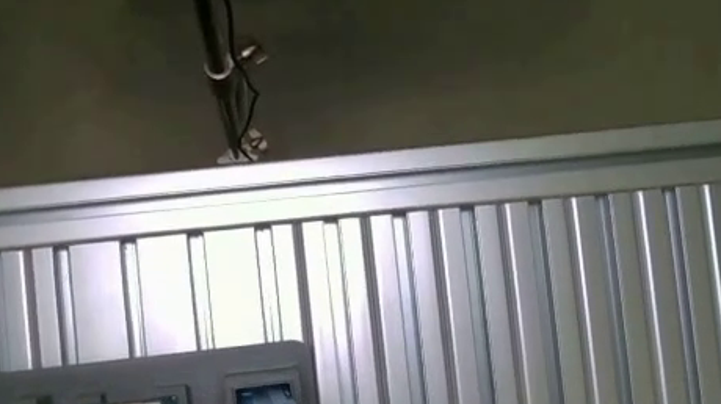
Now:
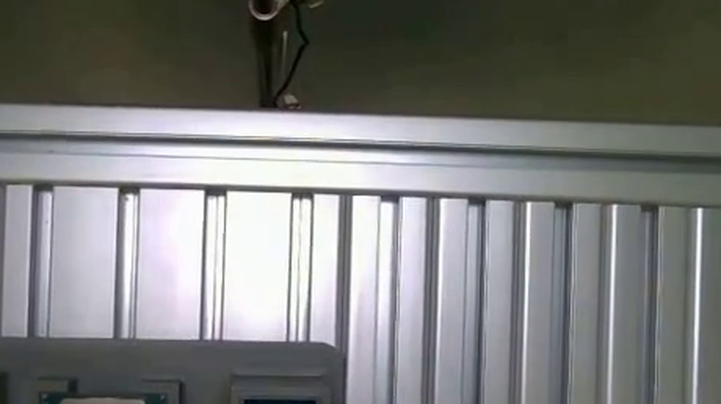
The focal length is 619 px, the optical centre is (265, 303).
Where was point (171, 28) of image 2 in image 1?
[139, 78]
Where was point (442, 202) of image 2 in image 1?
[372, 219]
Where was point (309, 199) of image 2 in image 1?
[268, 230]
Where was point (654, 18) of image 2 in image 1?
[580, 12]
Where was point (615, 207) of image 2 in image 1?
[508, 205]
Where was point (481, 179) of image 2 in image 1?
[402, 196]
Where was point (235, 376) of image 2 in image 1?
[228, 375]
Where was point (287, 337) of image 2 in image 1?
[265, 339]
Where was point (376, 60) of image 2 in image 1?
[331, 83]
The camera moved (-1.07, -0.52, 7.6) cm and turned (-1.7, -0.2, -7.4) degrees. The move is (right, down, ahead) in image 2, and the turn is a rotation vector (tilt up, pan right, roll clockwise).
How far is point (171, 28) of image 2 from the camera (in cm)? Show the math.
Match in image 1: (139, 78)
Lens distortion: small
With the camera's turn undone = (139, 78) rotated by (1.7, 0.2, 7.4) degrees = (171, 43)
Parallax in y = 43 - 28 = 15 px
Pixels from centre = 43 - 303 = -260 px
Depth = (focal length * move down - pixels from centre * move ahead) / parallax = (619 * (-0.52) - (-260) * 7.6) / 15 = (-321.88 - (-1976)) / 15 = 1654.12 / 15 = 110.3 cm
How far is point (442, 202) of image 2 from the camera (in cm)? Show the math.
Match in image 1: (372, 219)
Lens distortion: small
With the camera's turn undone = (372, 219) rotated by (1.7, 0.2, 7.4) degrees = (386, 215)
Parallax in x = 386 - 442 = -56 px
Pixels from centre = 386 - 265 = 121 px
Depth = (focal length * move right - pixels from centre * move ahead) / parallax = (619 * (-1.07) - 121 * 7.6) / (-56) = (-662.33 - 919.6) / (-56) = -1581.93 / (-56) = 28.2 cm
